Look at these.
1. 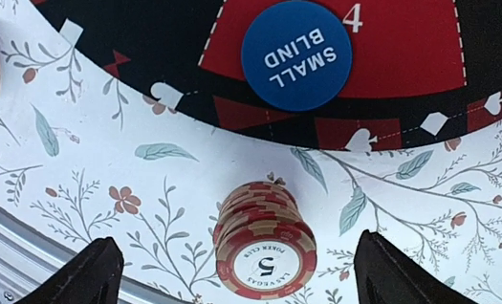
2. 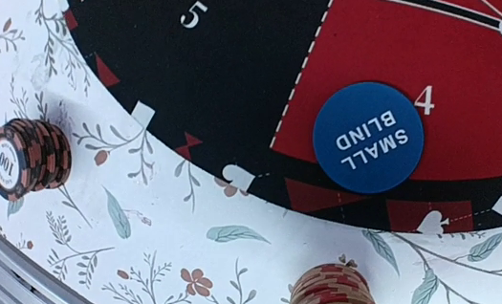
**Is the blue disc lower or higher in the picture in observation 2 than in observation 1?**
lower

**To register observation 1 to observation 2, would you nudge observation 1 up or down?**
down

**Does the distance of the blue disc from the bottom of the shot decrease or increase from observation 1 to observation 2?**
decrease

